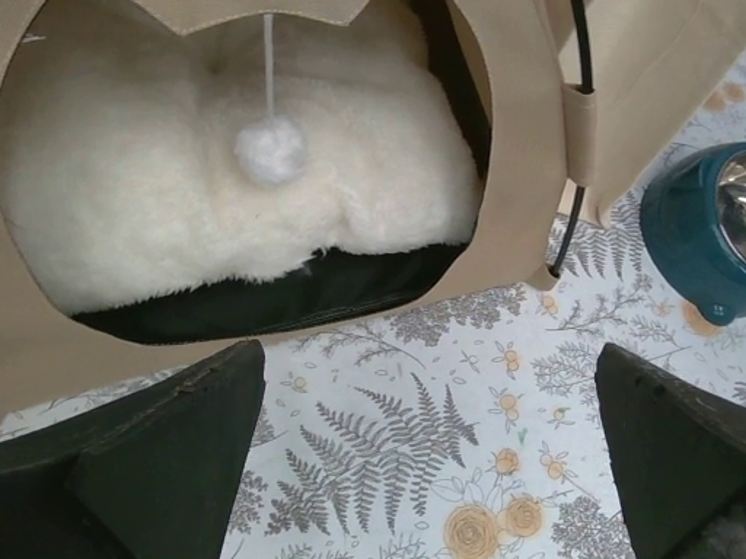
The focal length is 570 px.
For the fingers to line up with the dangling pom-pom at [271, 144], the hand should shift 8.7 cm left.
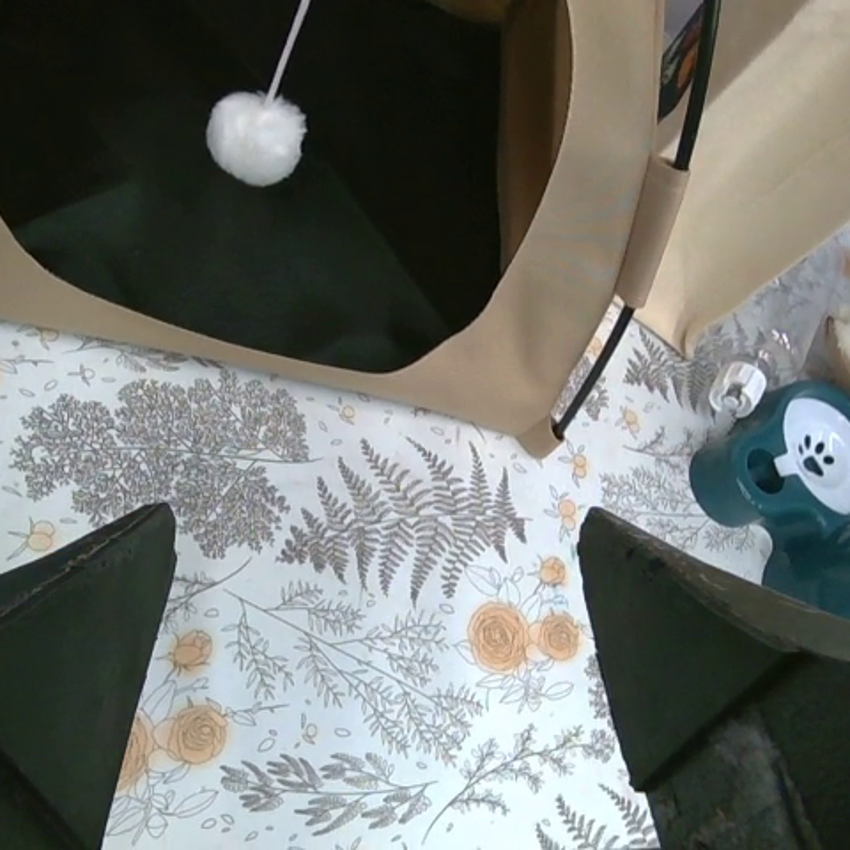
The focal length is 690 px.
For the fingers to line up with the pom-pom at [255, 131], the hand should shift 5.2 cm left.
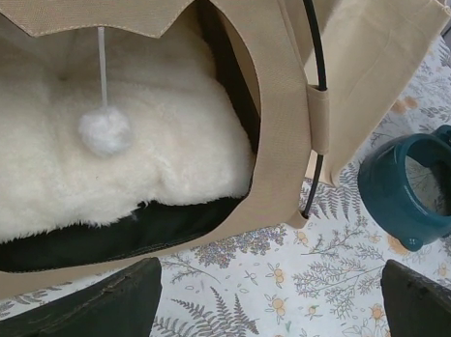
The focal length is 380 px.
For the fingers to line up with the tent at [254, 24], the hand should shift 1.2 cm left.
